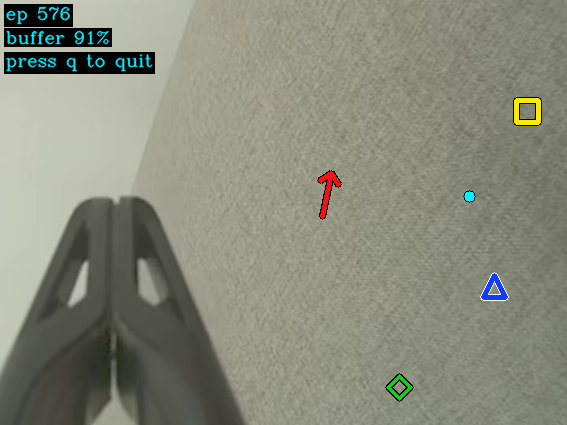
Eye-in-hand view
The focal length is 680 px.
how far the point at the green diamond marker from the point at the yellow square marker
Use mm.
About 78 millimetres.
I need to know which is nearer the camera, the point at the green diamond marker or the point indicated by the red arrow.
The point at the green diamond marker is closer to the camera.
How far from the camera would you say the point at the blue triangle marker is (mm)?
165 millimetres or so.
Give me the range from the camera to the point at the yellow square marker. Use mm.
158 millimetres or so.
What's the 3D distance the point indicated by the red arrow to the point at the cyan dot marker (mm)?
My estimate is 58 millimetres.
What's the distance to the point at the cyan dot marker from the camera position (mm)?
It's about 171 millimetres away.
